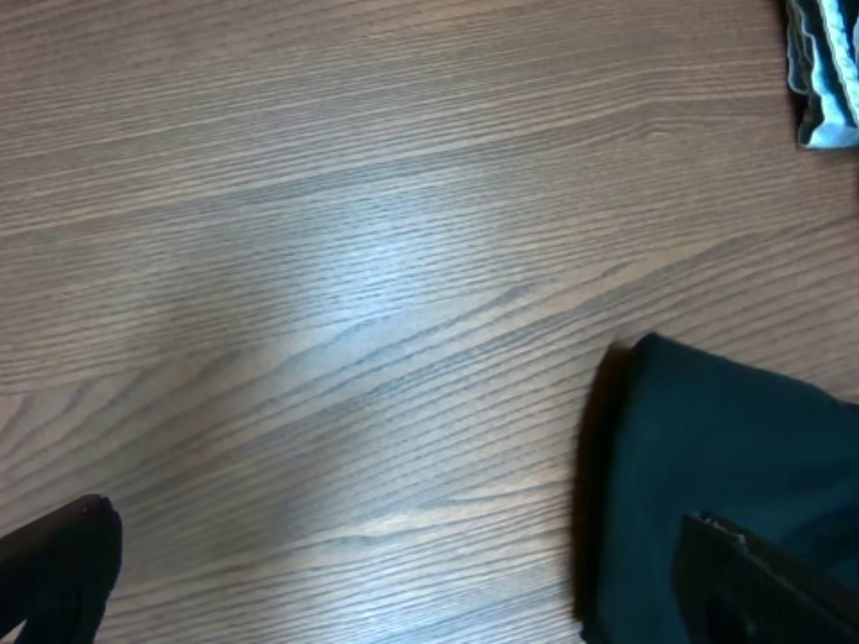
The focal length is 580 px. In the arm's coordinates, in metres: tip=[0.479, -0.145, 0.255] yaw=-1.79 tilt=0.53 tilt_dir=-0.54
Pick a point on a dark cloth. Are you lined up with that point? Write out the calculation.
Dark cloth: pixel (834, 474)
Spot straight below the gripper: (319, 397)
Error right in the picture ≈ 0.295 m
Error up in the picture ≈ -0.041 m
Picture right, in the arm's axes = (cos(yaw), sin(yaw)) = (cos(-1.79), sin(-1.79)) = (-0.217, -0.976)
Picture up, in the arm's axes = (-sin(yaw), cos(yaw)) = (0.976, -0.217)
Move = error right × picture right + error up × picture up = 0.295 × (-0.217, -0.976) + (-0.041) × (0.976, -0.217) = (-0.104, -0.279) m
Target = tip + move = (0.479, -0.145) + (-0.104, -0.279) = (0.375, -0.424) m
Length of the move = √((-0.104)² + (-0.279)²) = 0.298 m
Lined up (within 0.02 m)? 0.298 ≥ 0.02, so no
